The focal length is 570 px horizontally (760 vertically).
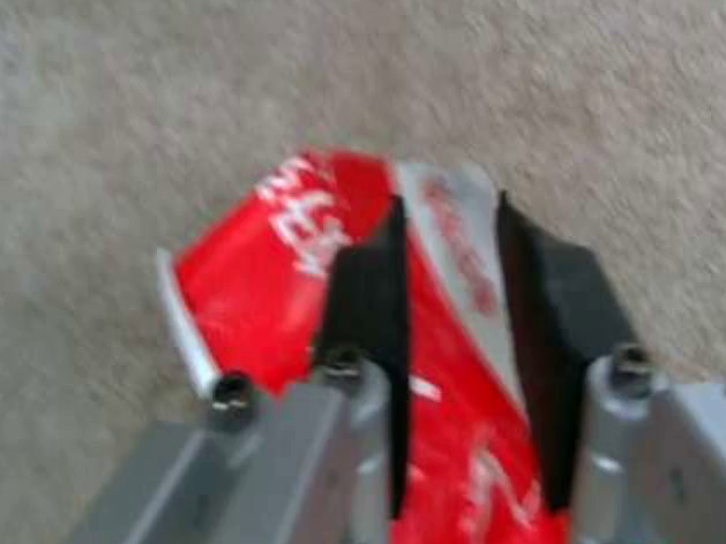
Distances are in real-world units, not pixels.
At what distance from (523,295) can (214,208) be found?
159 mm

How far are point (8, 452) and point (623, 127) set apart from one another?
267 mm

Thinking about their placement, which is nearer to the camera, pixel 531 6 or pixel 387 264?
pixel 387 264

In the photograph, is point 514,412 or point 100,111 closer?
point 514,412

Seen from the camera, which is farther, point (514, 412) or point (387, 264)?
point (514, 412)

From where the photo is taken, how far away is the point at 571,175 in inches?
9.65

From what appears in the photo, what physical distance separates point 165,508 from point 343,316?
3.8cm

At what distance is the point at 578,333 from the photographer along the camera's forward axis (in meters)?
0.09

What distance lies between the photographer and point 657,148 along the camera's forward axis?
0.830 feet

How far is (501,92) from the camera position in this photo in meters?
0.26

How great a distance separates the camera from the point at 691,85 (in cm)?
26.8

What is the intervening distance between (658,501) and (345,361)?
0.154 ft

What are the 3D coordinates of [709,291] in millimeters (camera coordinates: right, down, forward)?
(147, 6, 227)

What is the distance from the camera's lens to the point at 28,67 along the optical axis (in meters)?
0.26

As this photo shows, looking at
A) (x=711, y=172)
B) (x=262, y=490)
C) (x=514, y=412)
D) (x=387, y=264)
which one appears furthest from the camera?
(x=711, y=172)

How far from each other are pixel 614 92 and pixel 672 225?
60 mm

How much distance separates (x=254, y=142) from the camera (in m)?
0.25

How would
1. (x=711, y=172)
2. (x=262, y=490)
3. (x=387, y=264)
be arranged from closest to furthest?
1. (x=262, y=490)
2. (x=387, y=264)
3. (x=711, y=172)

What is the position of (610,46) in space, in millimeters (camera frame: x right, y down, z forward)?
(127, -87, 276)

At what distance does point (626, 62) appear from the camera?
27.3cm

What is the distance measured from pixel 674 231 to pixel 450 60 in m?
0.12

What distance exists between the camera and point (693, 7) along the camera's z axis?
28.9 cm

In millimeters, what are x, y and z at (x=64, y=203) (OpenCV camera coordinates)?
(-120, -21, 237)
